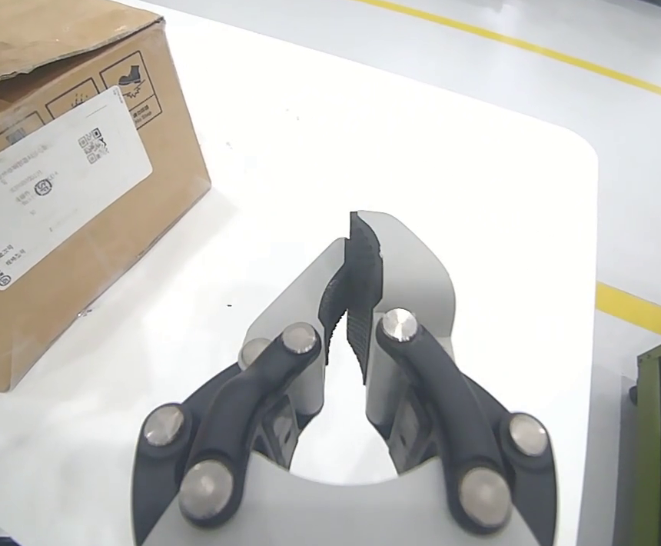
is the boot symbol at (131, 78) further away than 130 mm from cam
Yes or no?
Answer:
yes
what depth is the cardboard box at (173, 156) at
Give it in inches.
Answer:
Maybe 12.1 in.
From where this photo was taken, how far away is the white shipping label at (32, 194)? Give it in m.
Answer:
0.223 m, roughly.
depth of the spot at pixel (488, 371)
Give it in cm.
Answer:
The spot at pixel (488, 371) sits about 28.8 cm away.
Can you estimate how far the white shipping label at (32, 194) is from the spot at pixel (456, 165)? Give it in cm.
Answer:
Around 37.5 cm.
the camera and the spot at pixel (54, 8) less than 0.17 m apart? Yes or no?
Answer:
no
